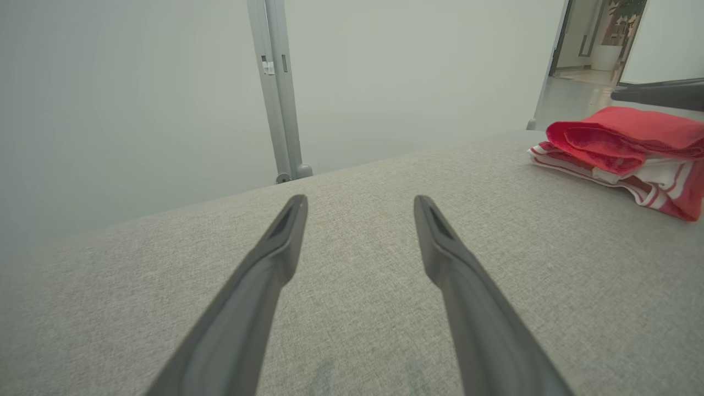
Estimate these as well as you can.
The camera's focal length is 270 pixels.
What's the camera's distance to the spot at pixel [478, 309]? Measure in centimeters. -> 7 centimetres
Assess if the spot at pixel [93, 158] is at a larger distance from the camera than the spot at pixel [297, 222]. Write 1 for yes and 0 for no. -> 1
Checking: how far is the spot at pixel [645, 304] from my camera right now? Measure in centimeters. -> 18 centimetres
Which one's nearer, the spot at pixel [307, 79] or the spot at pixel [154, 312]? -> the spot at pixel [154, 312]
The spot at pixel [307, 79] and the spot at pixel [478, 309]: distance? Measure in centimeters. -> 65 centimetres
